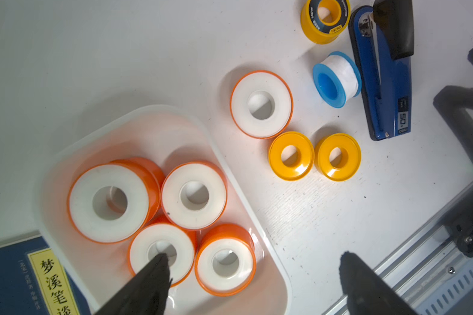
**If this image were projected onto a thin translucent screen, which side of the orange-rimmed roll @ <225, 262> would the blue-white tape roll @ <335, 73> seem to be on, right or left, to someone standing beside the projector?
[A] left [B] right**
[B]

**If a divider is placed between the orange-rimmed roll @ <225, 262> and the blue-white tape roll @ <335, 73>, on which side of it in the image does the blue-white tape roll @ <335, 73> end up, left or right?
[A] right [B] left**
[A]

